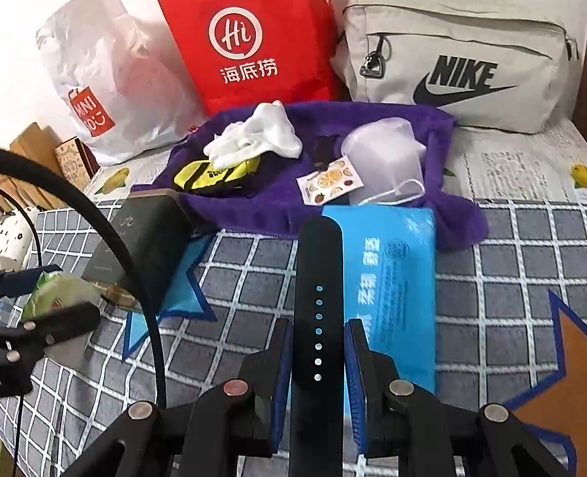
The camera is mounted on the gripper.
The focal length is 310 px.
In this image, the depth of the blue tissue box near 388,280 is roughly 18.7 cm.
The z-distance from the camera to the black watch strap near 318,290 is 13.0 cm.
The camera's distance to the white Miniso bag near 109,77 comes out to 37.7 cm.
The camera sees the translucent mask near 388,153 at a depth of 30.0 cm.
The distance separating the white Miniso bag near 109,77 and the red paper bag near 251,36 is roughly 22.8 cm.
The distance from the purple cloth near 261,204 to the black watch strap near 318,290 is 17.4 cm.
